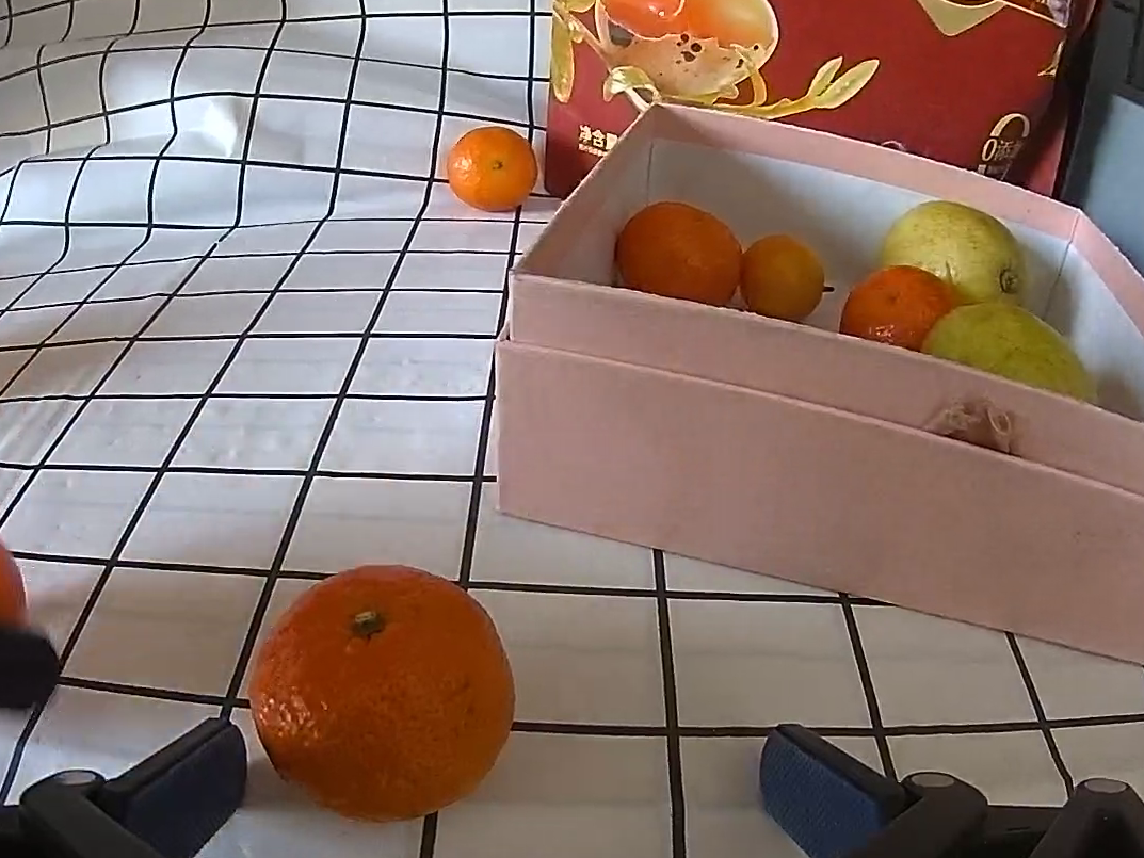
Input: If the small mandarin at column 493, row 168 were perfectly sharp in this shot, would any blur on the larger mandarin at column 383, row 691 come from it being behind the focus or in front of the focus?
Output: In front of the focus
Input: If the photo is trimmed a little at a time from the bottom, which of the small mandarin at column 493, row 168 or the larger mandarin at column 383, row 691 gets cut off first?
Output: The larger mandarin
Input: To keep the part of the pink box at column 866, row 486 in the shot while discarding one half, right or left, which half goes?
Output: Left
Input: For someone behind the camera facing the same way, is the pink box at column 866, row 486 on their left-hand side?
Output: No
Input: Would a student be correct in claiming the camera is closer to the larger mandarin at column 383, row 691 than to the small mandarin at column 493, row 168?
Output: Yes
